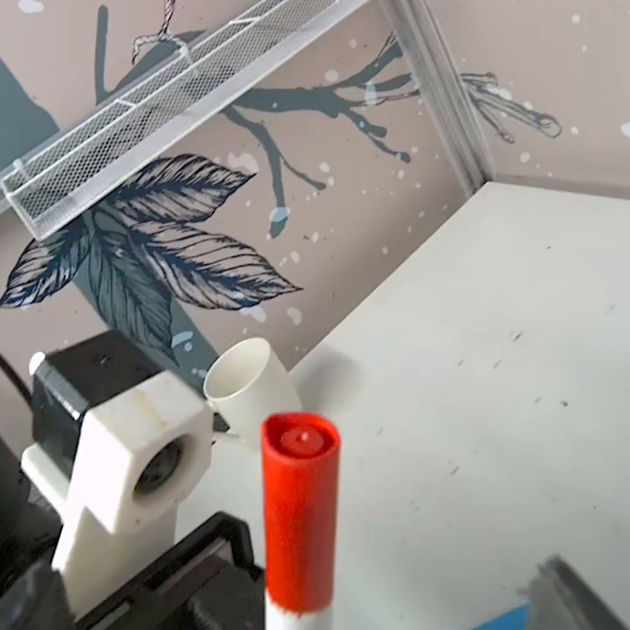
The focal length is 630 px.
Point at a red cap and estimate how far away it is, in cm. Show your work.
Pixel: (310, 574)
Endpoints: (301, 413), (301, 612)
Span in the image = 612 - 413 = 199 px
Actual span: about 3.6 cm
Distance = focal length * actual span / span in the image = 630 * 3.6 / 199 = 11.4 cm
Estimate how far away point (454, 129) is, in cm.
92.4
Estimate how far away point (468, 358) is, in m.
0.65
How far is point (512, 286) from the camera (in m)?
0.70
